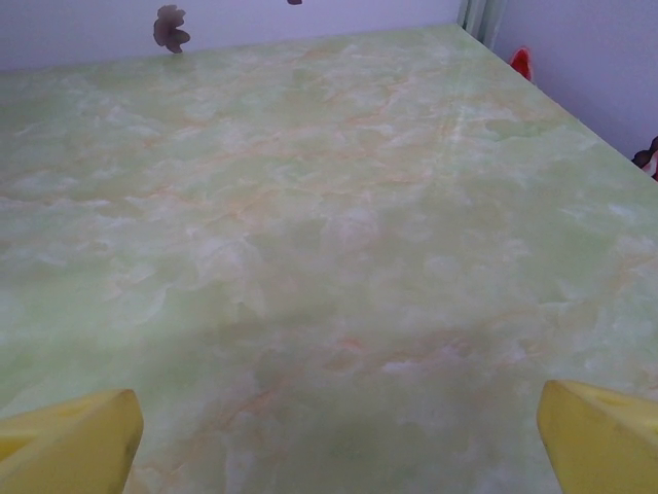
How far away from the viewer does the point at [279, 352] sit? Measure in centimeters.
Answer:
17.7 centimeters
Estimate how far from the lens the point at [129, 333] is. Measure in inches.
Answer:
7.2 inches
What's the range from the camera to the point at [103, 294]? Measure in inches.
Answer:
7.8 inches
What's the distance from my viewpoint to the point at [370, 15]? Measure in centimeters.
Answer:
41.3 centimeters
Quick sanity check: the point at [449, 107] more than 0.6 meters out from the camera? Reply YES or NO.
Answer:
NO
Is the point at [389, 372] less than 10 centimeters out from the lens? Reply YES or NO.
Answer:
NO
